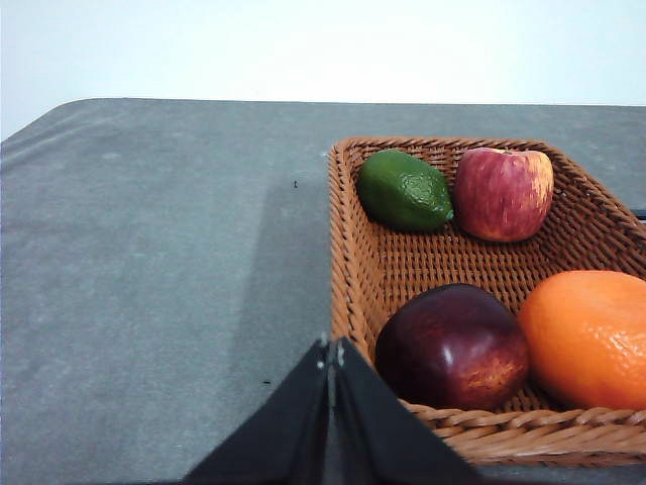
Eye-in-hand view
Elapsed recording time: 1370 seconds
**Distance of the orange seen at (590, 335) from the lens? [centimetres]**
20.5

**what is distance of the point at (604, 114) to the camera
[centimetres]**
68.6

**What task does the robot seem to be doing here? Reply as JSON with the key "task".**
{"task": "picking up or placing items at a wicker basket"}

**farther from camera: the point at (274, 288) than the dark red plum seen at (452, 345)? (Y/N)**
Y.

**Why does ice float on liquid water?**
Ice floats because it is less dense than liquid water.

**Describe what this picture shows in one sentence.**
A brown wicker basket holding four fruit-like items in green, red, dark purple and orange sits on a grey surface, with a dark gripper at the bottom of the view.

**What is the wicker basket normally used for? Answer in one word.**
Storage

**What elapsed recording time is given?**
1370 seconds

